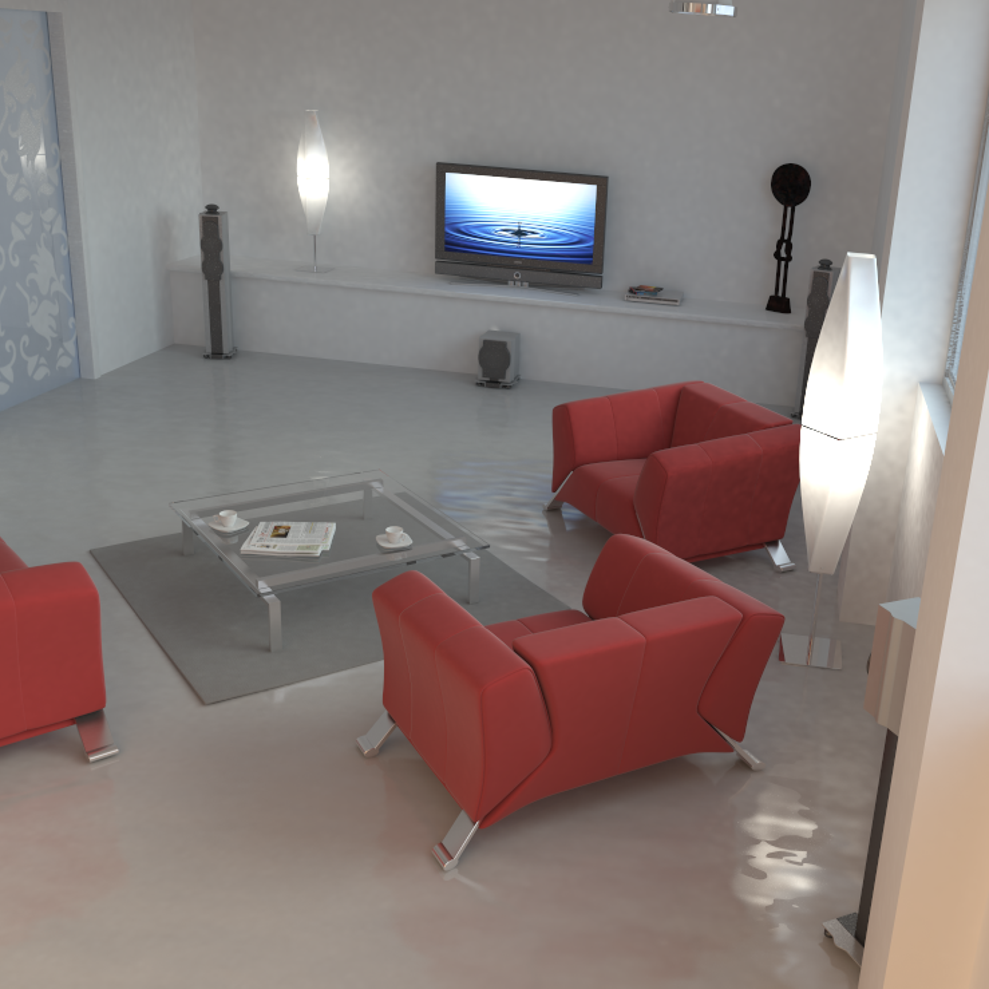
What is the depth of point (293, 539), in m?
5.353
